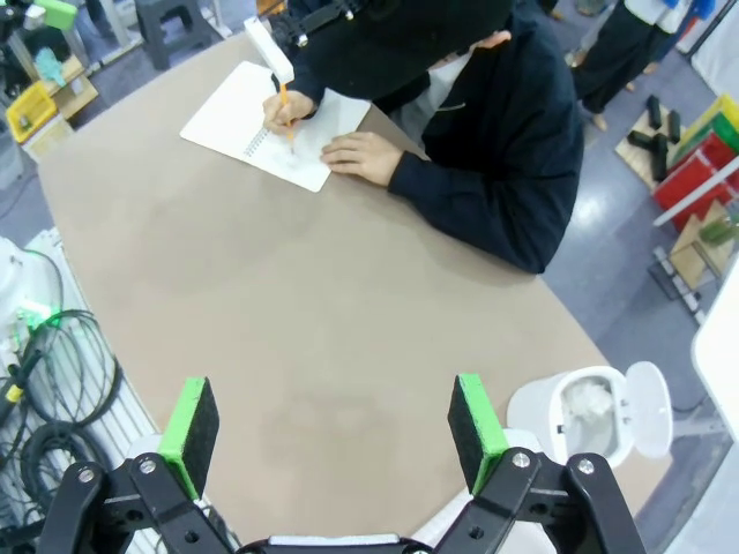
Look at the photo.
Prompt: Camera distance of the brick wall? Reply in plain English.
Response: I don't see any brick wall in this image.

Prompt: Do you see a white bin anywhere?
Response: Yes

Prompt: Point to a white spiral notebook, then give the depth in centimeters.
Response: [247, 121], 67.8 cm

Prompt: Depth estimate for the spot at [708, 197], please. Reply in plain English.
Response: From where the picture was taken, the spot at [708, 197] is about 147.8 cm away.

